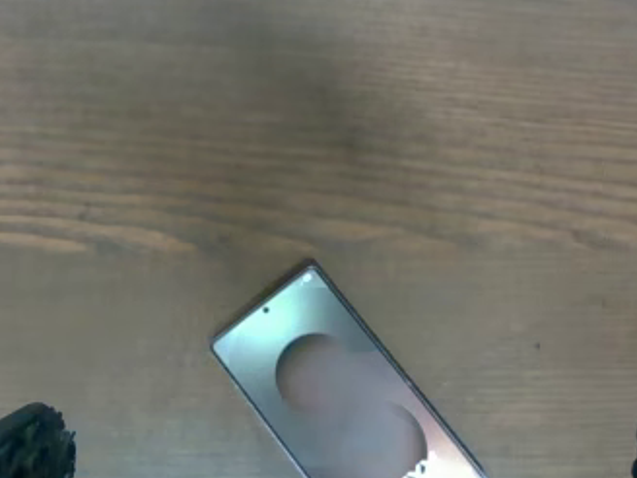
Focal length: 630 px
### According to the camera on the gripper, do we move up or down to point at the slim rectangular phone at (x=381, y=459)?
Head down to aim at the slim rectangular phone.

### My fingers vs the slim rectangular phone: how far apart, left to right?
I'd say 1.3 cm right.

### remaining fingertip advance to the slim rectangular phone?
About 18.4 cm.

